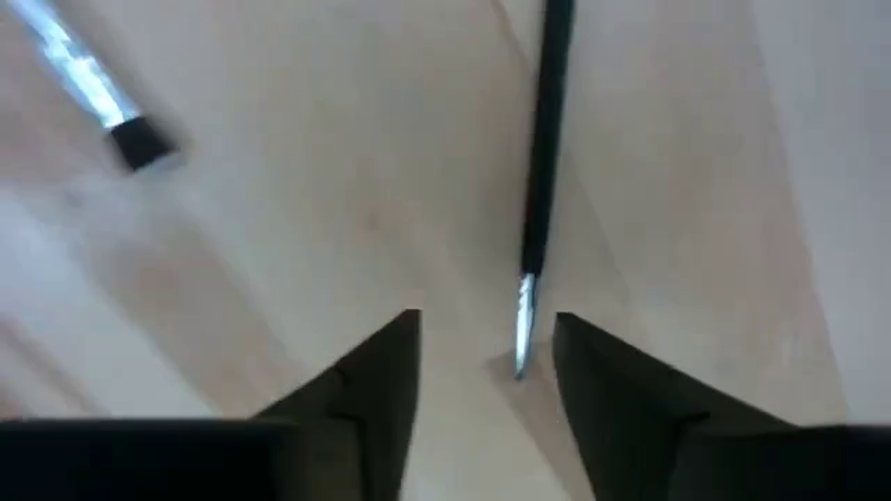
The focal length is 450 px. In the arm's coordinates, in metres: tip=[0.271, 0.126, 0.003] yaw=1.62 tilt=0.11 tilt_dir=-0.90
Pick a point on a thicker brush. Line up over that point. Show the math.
Thicker brush: pixel (105, 103)
Going straight down, the gripper lands at: (490, 298)
Gap right in the image ≈ -0.093 m
Gap up in the image ≈ 0.050 m
Image right, in the arm's axes = (cos(yaw), sin(yaw)) = (cos(1.62), sin(1.62)) = (-0.049, 0.999)
Image up, in the arm's axes = (-sin(yaw), cos(yaw)) = (-0.999, -0.049)
Move = gap right × image right + gap up × image up = -0.093 × (-0.049, 0.999) + 0.050 × (-0.999, -0.049) = (-0.045, -0.095) m
Goal = tip + move = (0.271, 0.126) + (-0.045, -0.095) = (0.226, 0.031) m
Length of the move = √((-0.045)² + (-0.095)²) = 0.105 m
Lined up already (within 0.02 m)? 0.105 ≥ 0.02, so no
